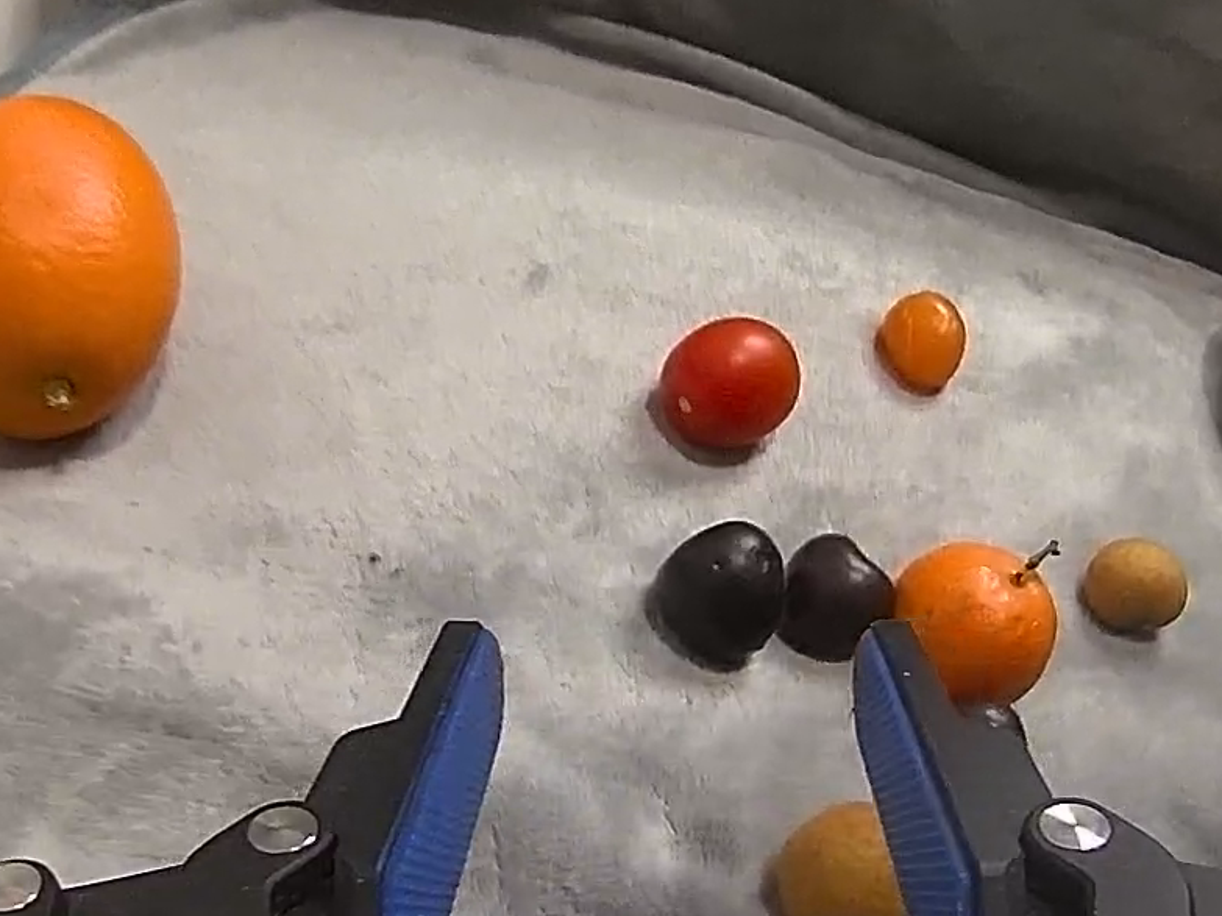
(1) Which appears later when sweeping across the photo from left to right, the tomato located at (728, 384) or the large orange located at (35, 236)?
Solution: the tomato
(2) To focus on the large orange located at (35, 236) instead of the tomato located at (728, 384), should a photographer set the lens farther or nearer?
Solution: nearer
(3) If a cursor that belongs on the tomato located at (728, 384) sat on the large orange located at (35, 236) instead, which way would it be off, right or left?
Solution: left
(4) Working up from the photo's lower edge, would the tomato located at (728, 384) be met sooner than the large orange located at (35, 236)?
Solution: yes
